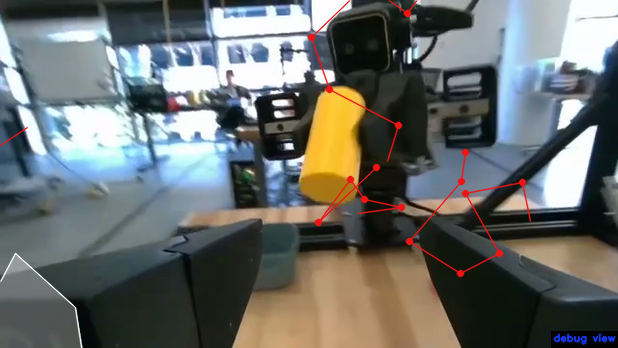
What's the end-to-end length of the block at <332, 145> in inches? 2.6 inches.
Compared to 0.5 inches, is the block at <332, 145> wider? Yes.
